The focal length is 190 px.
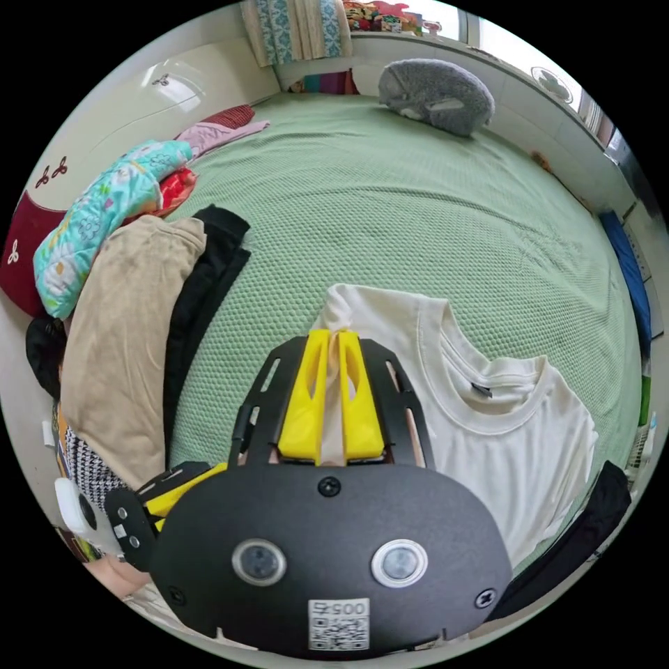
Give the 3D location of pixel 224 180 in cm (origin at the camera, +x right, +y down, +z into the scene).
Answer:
(-24.4, -34.9, 29.6)

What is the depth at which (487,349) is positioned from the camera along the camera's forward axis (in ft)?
0.560

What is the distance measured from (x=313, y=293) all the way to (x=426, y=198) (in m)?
0.236

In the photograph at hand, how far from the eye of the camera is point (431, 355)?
0.526 ft

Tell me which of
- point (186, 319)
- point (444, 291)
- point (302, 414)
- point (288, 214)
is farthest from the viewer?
point (288, 214)

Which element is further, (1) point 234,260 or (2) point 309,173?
(2) point 309,173

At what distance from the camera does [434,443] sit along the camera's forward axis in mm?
153

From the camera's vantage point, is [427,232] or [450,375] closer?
[450,375]

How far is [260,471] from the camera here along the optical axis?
47 millimetres

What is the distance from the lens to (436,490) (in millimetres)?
42

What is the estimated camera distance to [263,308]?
0.653 feet

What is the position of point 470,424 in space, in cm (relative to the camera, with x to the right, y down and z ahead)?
(13.1, 8.1, 15.4)

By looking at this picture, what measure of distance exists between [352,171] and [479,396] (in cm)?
37.2

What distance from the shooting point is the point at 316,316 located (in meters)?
0.192

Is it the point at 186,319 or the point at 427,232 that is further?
the point at 427,232

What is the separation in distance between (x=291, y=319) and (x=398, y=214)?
0.199 meters

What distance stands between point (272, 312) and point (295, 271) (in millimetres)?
53

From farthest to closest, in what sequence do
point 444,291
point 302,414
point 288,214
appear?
1. point 288,214
2. point 444,291
3. point 302,414

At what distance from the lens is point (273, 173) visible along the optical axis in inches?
10.73

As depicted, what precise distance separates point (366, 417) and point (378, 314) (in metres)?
0.124

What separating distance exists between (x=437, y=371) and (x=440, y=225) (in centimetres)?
20.0

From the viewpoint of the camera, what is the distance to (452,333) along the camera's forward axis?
16.7 centimetres

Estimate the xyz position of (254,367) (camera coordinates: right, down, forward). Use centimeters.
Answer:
(-8.1, 2.7, 18.4)
